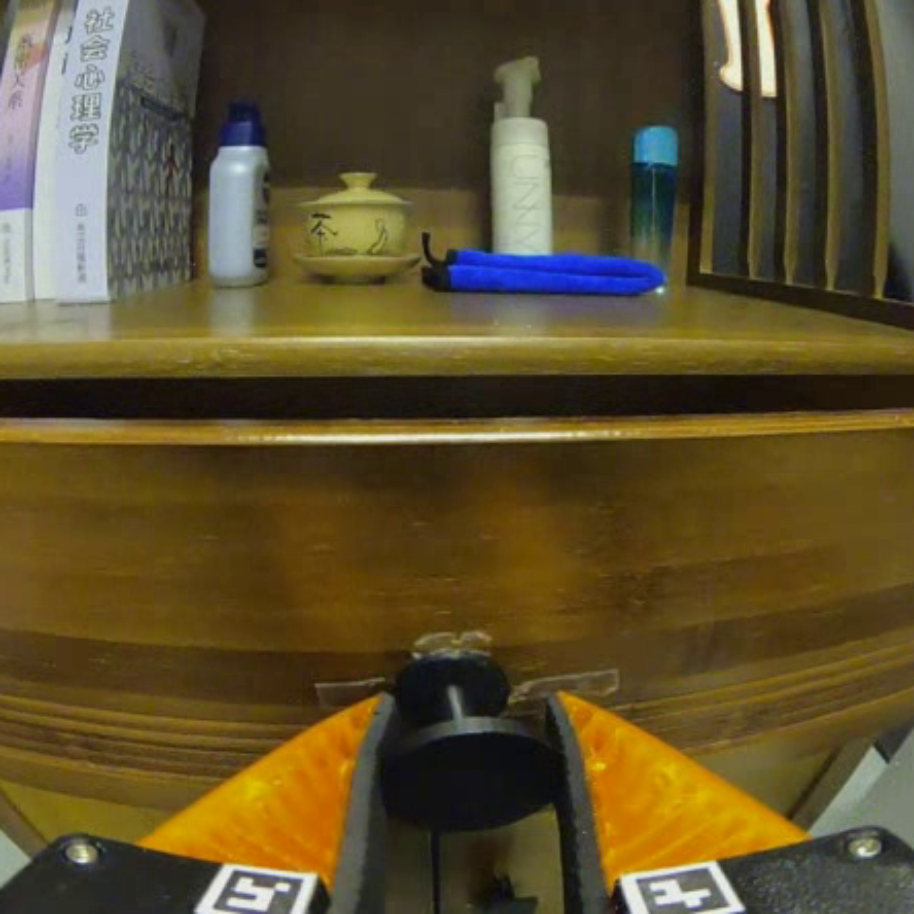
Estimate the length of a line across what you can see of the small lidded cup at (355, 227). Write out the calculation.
Physical size ≈ 6.8 cm
Edges: (303, 227), (410, 227)
Size in pixels = 410 - 303 = 107 px
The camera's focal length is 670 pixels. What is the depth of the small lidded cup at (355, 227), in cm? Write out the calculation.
Distance = focal length × physical size / size in pixels = 670 × 6.8 / 107 = 42.6 cm
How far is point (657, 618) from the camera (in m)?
0.151
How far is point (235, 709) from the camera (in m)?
0.144
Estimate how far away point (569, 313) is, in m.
0.291
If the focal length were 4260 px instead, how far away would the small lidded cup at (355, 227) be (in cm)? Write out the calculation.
Distance = focal length × physical size / size in pixels = 4260 × 6.8 / 107 = 270.7 cm
